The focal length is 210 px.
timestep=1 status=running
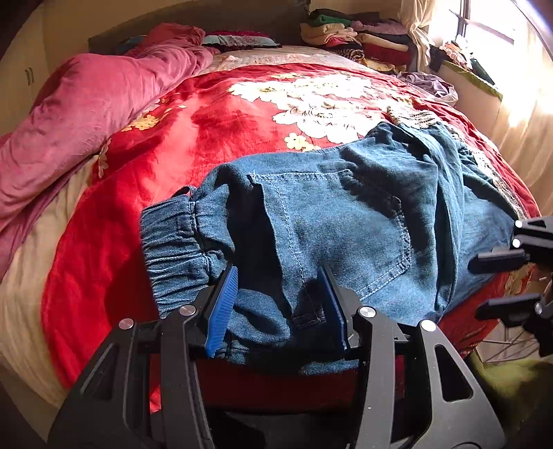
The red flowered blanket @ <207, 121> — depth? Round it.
11 inches
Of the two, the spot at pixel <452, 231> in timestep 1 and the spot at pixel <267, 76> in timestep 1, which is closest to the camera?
The spot at pixel <452, 231> in timestep 1
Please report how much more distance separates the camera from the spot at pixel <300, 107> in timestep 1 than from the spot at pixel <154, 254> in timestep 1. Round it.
8 inches
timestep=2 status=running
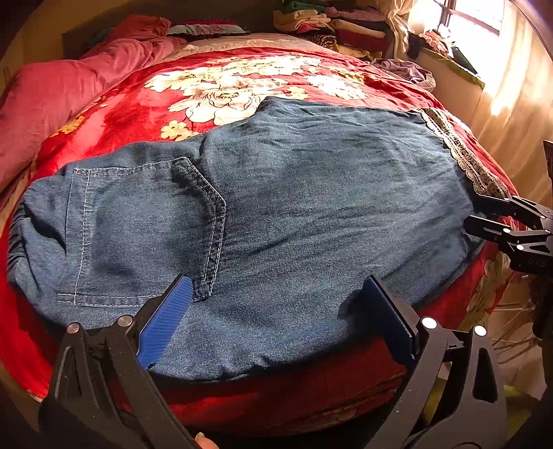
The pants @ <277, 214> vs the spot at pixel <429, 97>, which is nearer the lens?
The pants @ <277, 214>
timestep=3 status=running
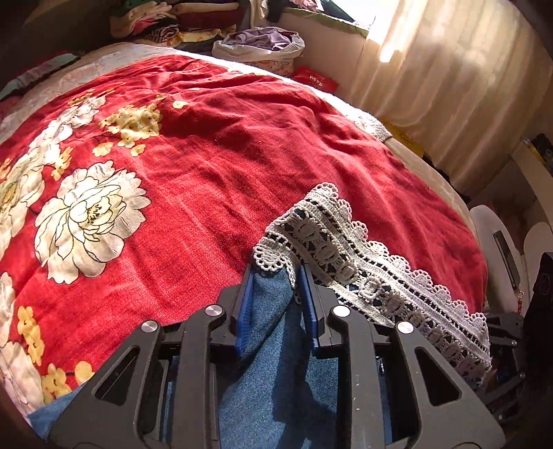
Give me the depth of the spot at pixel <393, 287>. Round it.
4 inches
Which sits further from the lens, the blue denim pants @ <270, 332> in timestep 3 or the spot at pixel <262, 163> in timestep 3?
The spot at pixel <262, 163> in timestep 3
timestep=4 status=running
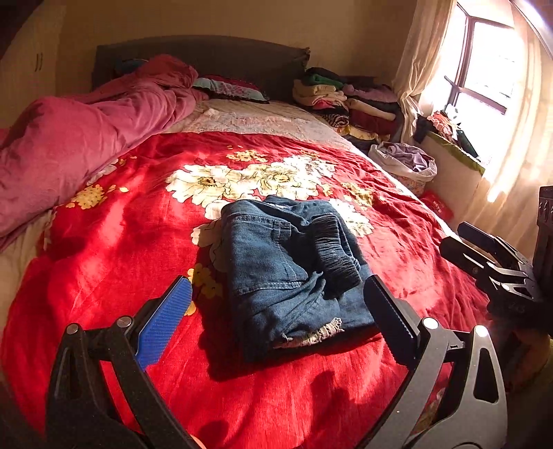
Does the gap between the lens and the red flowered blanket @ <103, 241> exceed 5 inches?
Yes
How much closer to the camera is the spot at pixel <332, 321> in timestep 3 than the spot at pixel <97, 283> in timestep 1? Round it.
2 inches
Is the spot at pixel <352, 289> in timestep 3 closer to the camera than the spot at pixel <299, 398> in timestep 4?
Yes
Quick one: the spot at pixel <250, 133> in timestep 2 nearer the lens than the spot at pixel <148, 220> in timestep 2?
No
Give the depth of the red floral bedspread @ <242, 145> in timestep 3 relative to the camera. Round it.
7 inches
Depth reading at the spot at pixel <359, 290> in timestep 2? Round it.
4 inches
